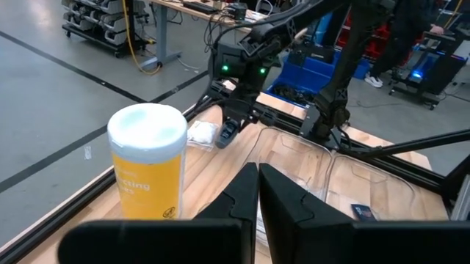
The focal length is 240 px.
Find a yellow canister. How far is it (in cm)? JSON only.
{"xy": [147, 125], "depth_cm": 32.6}
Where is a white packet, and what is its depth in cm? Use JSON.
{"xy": [203, 129], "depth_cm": 67.0}
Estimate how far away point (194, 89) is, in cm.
258.0
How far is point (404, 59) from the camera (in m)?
3.529
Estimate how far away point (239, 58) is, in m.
0.486
